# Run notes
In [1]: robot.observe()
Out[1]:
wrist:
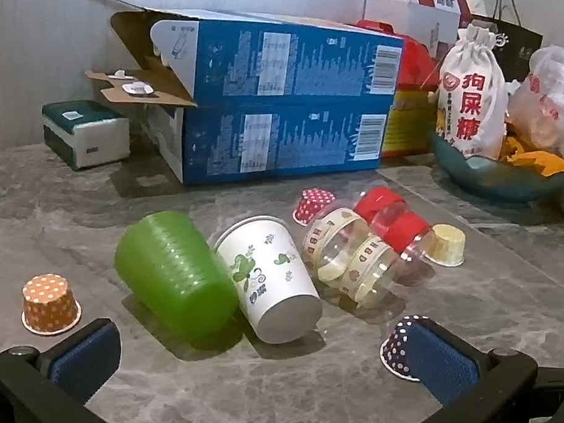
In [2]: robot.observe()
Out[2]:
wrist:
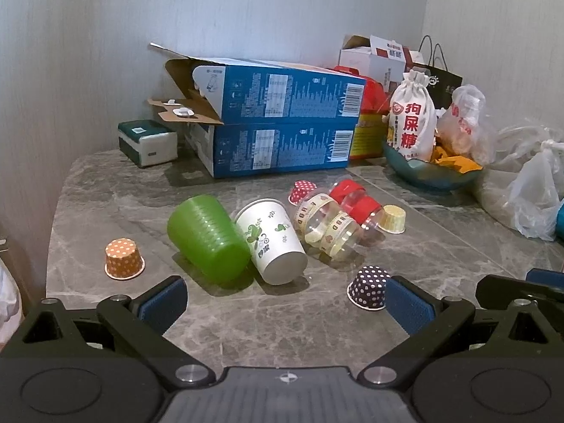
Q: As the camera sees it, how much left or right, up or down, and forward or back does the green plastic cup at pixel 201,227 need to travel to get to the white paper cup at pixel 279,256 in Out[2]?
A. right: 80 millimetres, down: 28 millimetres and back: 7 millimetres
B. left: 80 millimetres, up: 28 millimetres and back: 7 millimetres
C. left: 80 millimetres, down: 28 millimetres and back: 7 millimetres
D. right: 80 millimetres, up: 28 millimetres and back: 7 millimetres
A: A
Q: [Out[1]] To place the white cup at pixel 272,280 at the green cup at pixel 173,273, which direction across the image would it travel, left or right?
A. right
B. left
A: B
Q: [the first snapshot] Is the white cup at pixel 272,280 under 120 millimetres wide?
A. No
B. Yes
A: B
